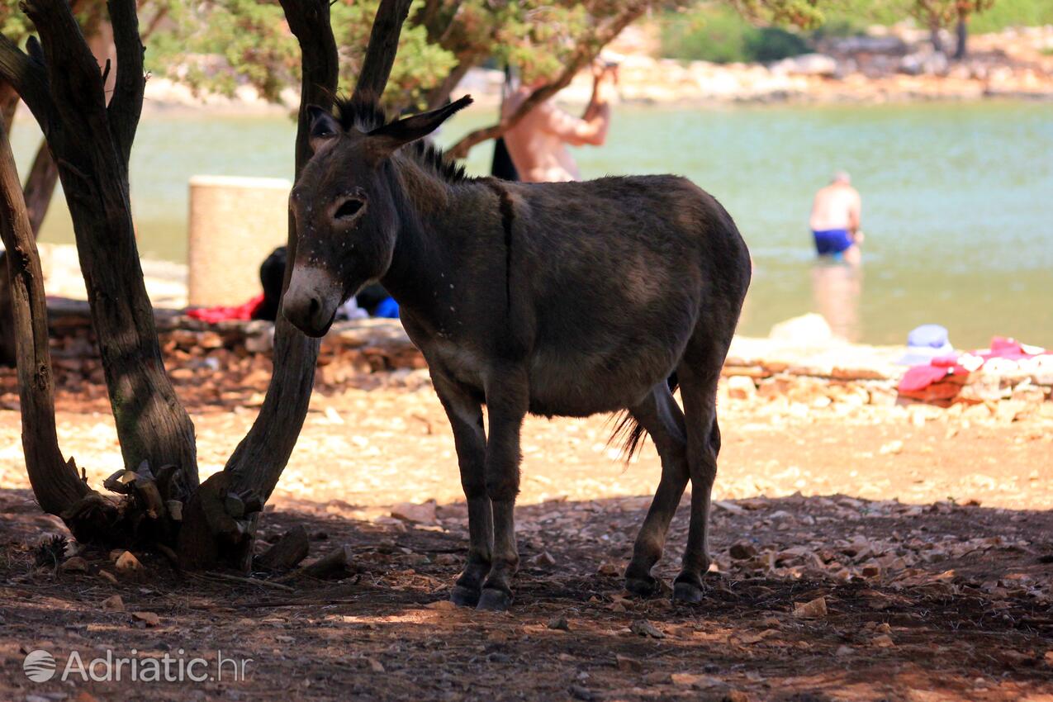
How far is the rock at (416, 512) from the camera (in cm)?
1535.2
